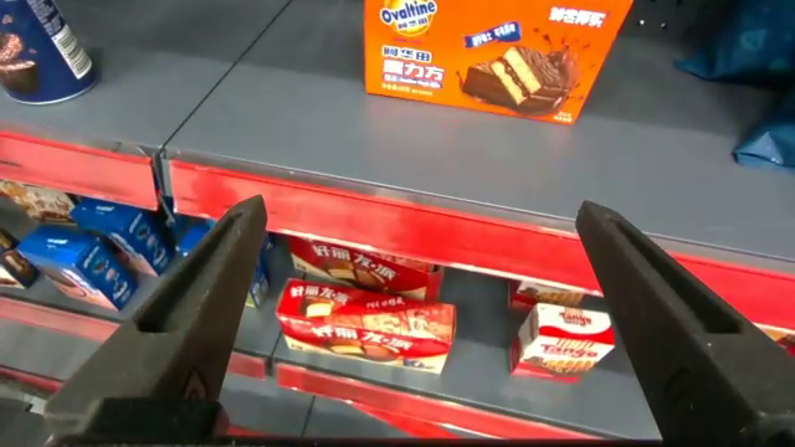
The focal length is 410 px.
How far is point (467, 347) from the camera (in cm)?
63.6
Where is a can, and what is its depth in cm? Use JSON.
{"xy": [47, 70], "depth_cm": 30.7}
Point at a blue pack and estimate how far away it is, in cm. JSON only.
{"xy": [70, 253], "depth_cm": 56.1}
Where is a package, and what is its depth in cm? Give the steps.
Position in the image: (340, 320)
Edges: (277, 310), (453, 340)
Size in pixels = sqrt((453 - 277)**2 + (340 - 310)**2) = 179 px
Actual size ~ 24.2 cm
Distance = focal length * actual size / size in pixels = 410 * 24.2 / 179 = 55.4 cm
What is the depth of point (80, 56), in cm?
32.3
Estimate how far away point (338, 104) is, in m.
0.339
